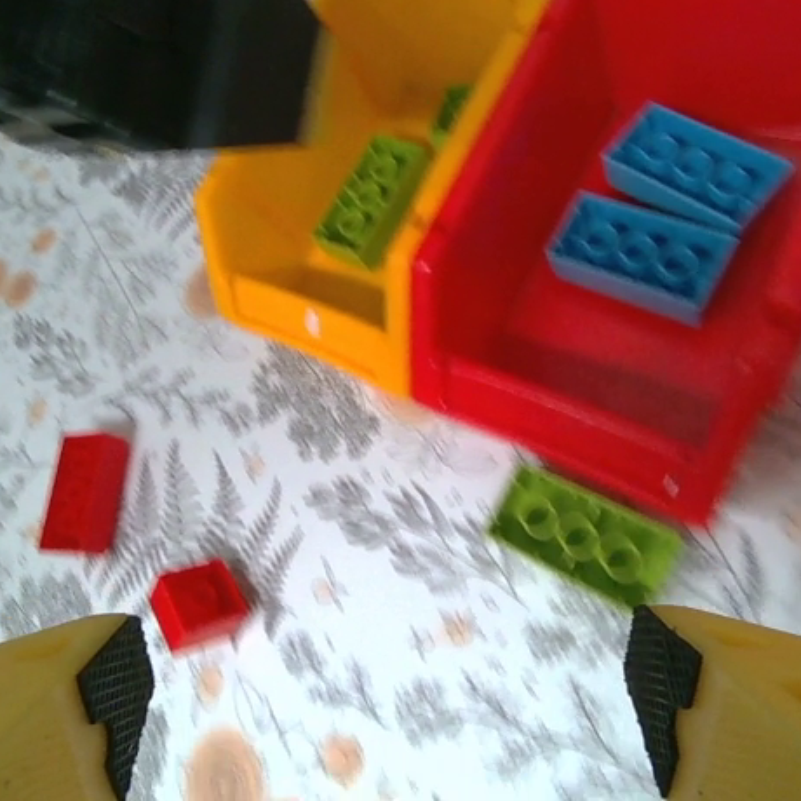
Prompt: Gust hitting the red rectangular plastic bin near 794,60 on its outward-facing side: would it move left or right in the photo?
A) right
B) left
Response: B) left

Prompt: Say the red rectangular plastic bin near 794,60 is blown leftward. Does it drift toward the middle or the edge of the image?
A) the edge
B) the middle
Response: B) the middle

